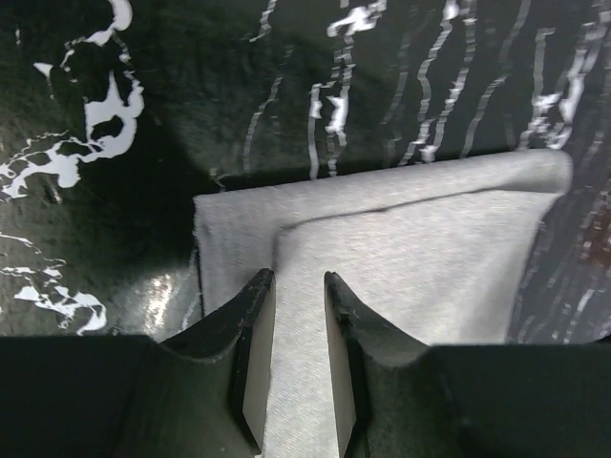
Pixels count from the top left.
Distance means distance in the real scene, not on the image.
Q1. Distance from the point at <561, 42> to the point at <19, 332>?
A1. approximately 12.7 inches

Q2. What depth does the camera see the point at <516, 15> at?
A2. approximately 8.0 inches

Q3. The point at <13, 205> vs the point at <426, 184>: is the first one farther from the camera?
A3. no

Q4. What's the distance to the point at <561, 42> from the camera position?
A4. approximately 9.1 inches

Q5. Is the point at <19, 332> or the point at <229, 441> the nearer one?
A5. the point at <229, 441>

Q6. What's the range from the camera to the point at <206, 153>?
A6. approximately 5.6 inches

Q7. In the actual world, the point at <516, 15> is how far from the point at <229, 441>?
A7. approximately 9.6 inches

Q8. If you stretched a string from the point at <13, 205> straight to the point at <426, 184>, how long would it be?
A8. approximately 6.9 inches

